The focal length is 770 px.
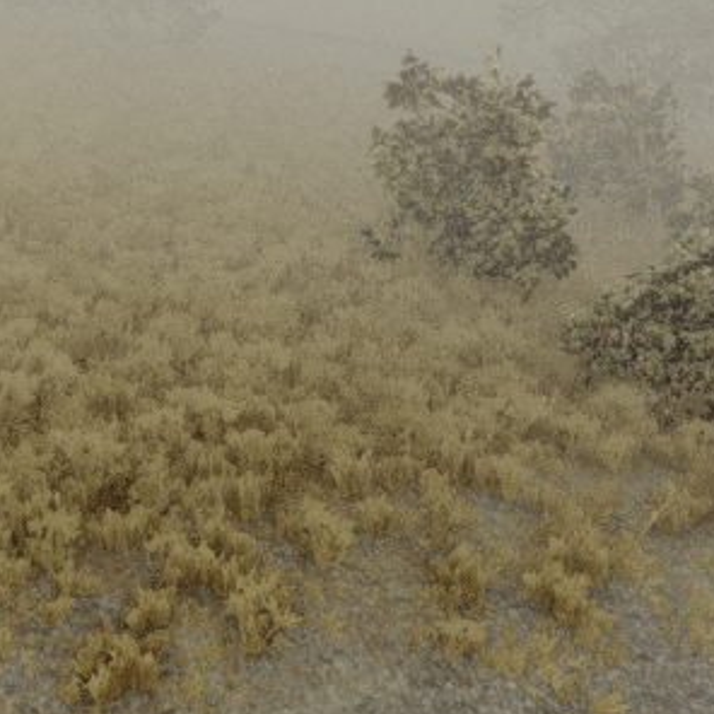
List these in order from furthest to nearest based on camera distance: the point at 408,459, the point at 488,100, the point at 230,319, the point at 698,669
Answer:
the point at 488,100, the point at 230,319, the point at 408,459, the point at 698,669

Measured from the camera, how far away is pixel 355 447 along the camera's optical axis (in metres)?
8.58

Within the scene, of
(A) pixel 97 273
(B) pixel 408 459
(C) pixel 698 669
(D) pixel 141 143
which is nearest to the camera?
(C) pixel 698 669

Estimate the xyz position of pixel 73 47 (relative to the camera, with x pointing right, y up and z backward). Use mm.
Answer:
(-10147, 11116, -25748)

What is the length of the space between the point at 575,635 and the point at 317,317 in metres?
5.96

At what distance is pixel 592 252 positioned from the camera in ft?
57.2

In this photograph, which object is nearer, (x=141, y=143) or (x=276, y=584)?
(x=276, y=584)

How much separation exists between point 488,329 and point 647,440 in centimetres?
283

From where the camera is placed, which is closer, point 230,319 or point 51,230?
point 230,319

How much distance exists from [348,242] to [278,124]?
10951mm

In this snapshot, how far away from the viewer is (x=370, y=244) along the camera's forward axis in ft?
48.0

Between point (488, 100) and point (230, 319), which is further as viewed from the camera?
point (488, 100)

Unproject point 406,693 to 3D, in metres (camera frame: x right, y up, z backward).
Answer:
(0.30, -2.44, -5.91)

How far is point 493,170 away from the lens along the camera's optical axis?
13.6 metres

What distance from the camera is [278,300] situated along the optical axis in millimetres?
10615

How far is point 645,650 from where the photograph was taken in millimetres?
7070

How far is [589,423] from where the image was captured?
9.79m

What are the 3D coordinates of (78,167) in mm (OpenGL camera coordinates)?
(-5611, 3818, -14595)

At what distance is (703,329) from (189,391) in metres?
6.43

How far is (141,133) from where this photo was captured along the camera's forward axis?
1685 cm

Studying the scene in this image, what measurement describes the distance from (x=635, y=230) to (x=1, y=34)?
23.3 m

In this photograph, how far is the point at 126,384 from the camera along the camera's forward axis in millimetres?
8245
